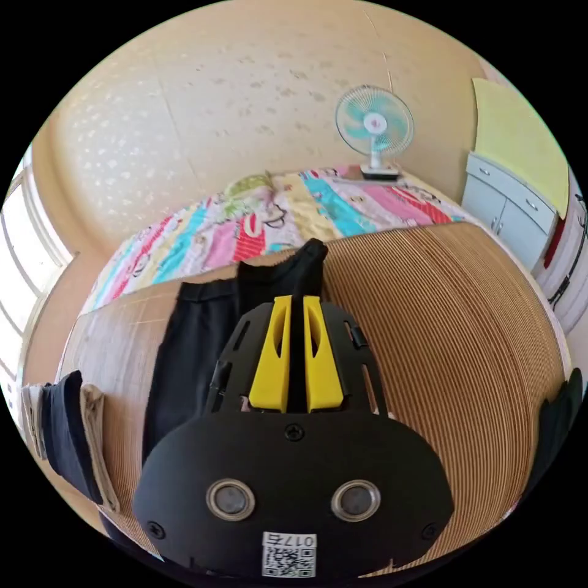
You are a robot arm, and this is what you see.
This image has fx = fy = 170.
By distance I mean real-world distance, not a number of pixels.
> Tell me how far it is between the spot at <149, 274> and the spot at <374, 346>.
0.881 meters
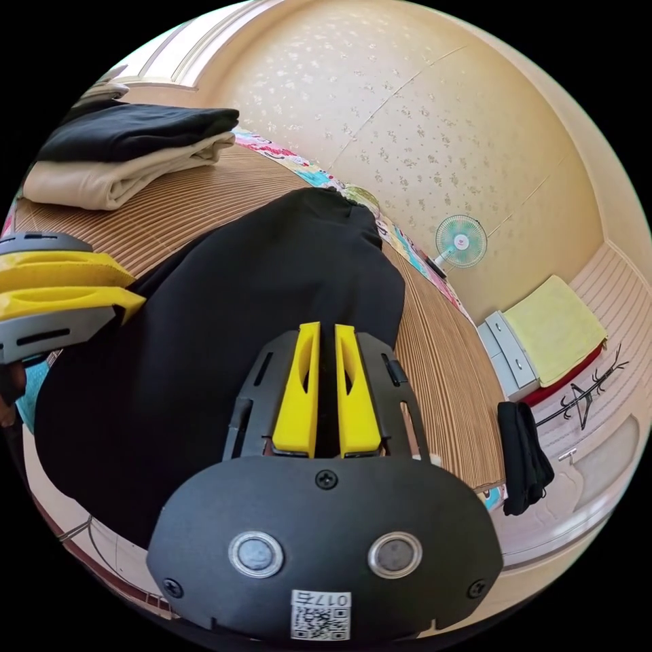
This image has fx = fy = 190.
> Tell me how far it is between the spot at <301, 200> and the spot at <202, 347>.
0.400 meters
